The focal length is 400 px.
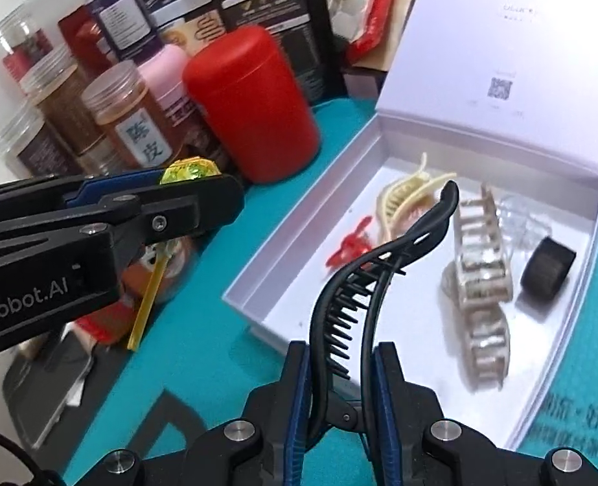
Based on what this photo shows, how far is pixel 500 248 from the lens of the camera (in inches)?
9.06

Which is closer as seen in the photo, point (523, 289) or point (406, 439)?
point (406, 439)

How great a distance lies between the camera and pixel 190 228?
0.420 feet

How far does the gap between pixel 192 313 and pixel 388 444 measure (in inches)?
12.42

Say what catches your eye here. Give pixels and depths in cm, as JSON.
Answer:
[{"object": "black hair clip", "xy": [371, 278], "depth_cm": 12.8}]

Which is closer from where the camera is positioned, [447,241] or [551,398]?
[551,398]

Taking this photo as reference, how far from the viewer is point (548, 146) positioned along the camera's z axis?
10.11 inches

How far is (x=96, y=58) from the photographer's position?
40.7 cm

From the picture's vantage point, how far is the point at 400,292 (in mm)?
300

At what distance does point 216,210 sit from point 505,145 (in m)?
0.250

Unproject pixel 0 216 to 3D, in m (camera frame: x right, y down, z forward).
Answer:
(-0.113, -0.010, 0.119)

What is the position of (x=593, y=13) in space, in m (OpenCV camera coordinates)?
(0.247, -0.202, 0.231)

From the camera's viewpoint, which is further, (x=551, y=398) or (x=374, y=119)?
(x=374, y=119)

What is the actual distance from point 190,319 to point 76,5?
0.400 m

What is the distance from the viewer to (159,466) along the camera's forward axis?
7.1 centimetres

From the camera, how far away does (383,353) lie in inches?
4.26

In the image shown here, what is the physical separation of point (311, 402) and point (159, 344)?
0.969 feet

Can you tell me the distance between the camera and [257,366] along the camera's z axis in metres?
0.308
